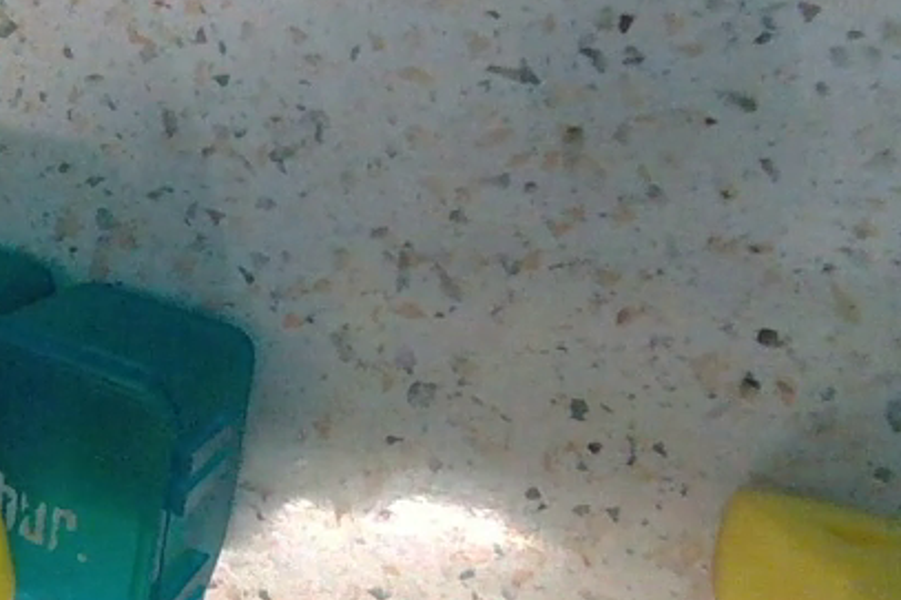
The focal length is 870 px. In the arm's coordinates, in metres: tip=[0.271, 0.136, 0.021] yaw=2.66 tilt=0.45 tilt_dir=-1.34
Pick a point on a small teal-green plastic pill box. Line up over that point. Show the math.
Small teal-green plastic pill box: pixel (105, 401)
Where the gripper would land: (390, 489)
Error right in the picture ≈ -0.024 m
Error up in the picture ≈ 0.016 m
Picture right, in the arm's axes = (cos(yaw), sin(yaw)) = (cos(2.66), sin(2.66)) = (-0.886, 0.463)
Picture up, in the arm's axes = (-sin(yaw), cos(yaw)) = (-0.463, -0.886)
Move = error right × picture right + error up × picture up = -0.024 × (-0.886, 0.463) + 0.016 × (-0.463, -0.886) = (0.014, -0.025) m
New position = tip + move = (0.271, 0.136) + (0.014, -0.025) = (0.285, 0.111) m
Length of the move = √(0.014² + (-0.025)²) = 0.029 m
Lined up already (within 0.02 m)? 0.029 ≥ 0.02, so no
